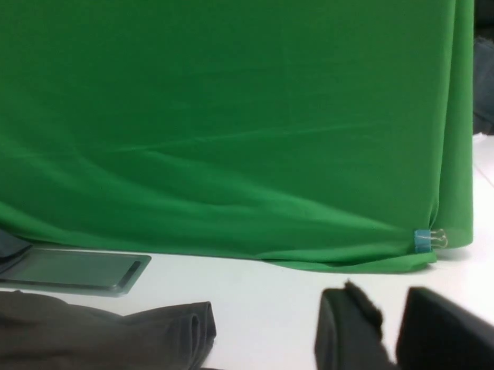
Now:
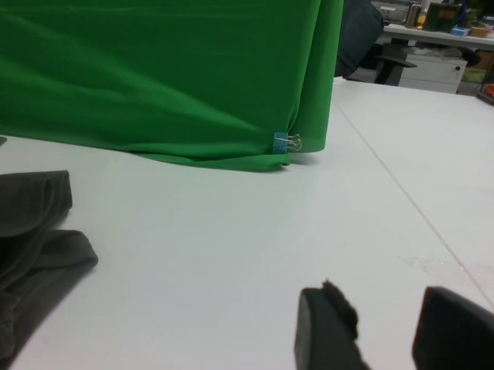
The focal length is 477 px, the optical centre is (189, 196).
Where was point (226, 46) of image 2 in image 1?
[350, 153]
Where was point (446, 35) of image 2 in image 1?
out of view
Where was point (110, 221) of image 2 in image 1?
[255, 350]
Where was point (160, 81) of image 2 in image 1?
[287, 191]
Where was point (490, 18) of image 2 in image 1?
out of view
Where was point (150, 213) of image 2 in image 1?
[293, 338]
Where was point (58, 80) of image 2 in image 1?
[192, 200]
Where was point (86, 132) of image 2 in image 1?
[220, 243]
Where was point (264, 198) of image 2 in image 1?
hidden
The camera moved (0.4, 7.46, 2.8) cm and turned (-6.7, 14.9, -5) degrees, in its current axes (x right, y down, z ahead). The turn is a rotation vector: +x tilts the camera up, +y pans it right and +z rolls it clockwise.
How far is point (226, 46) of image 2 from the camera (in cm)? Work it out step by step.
Match in image 1: (350, 153)
Lens distortion: small
Without the rotation = (350, 153) rotated by (6.7, -14.9, 5) degrees = (227, 108)
Shift in y = 108 - 46 = 62 px
Pixels from centre = 108 - 196 = -88 px
Depth = (focal length × move down - pixels from centre × move ahead) / shift = (477 × 7.46 - (-88) × 2.8) / 62 = (3558.42 - (-246.4)) / 62 = 3804.82 / 62 = 61.4 cm
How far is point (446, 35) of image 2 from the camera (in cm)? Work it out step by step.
Match in image 1: out of view, so can't triangulate
Depth by eye ≈ 276.7 cm
